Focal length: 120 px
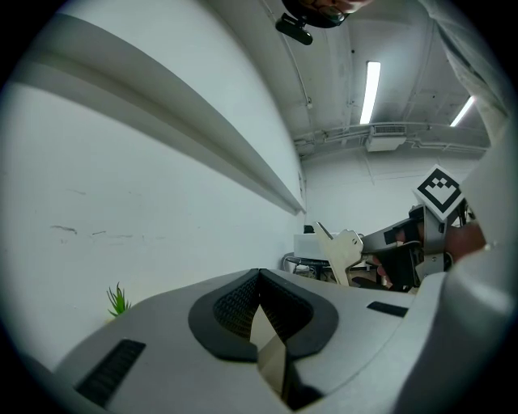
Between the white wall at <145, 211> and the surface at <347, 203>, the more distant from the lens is the surface at <347, 203>.
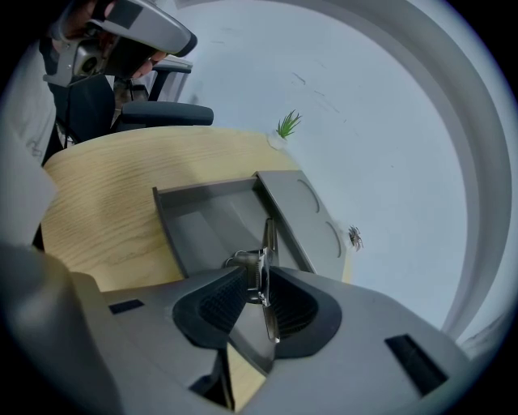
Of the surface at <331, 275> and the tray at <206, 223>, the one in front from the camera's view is the tray at <206, 223>.
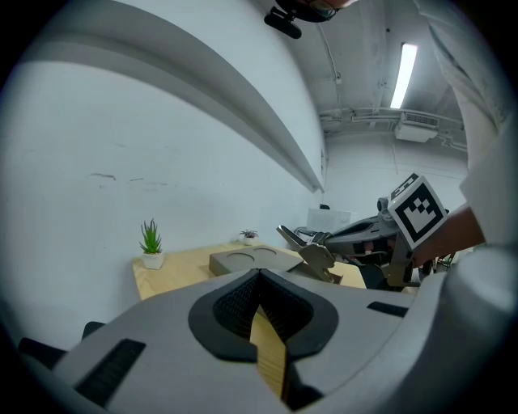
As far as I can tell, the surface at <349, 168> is 104in from the camera.
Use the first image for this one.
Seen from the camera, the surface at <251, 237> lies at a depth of 35in.
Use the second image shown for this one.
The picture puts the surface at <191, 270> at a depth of 4in.
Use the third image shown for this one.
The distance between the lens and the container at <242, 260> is 13in.
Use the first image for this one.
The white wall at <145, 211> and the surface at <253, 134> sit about 28in from each other.
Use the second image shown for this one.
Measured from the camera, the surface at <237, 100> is 19in away.
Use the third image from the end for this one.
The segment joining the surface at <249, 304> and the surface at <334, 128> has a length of 129in.
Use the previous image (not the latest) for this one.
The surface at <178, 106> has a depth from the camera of 9in.
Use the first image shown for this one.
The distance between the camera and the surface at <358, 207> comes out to 99in.
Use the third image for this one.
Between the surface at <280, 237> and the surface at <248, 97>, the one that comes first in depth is the surface at <248, 97>.
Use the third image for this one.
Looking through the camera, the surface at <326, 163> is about 117in away.
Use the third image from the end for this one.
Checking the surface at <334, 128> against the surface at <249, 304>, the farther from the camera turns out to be the surface at <334, 128>.
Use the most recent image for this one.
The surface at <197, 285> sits 3in from the camera.
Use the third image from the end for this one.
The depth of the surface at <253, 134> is 28in.
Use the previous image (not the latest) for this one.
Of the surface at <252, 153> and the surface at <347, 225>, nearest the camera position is the surface at <252, 153>.
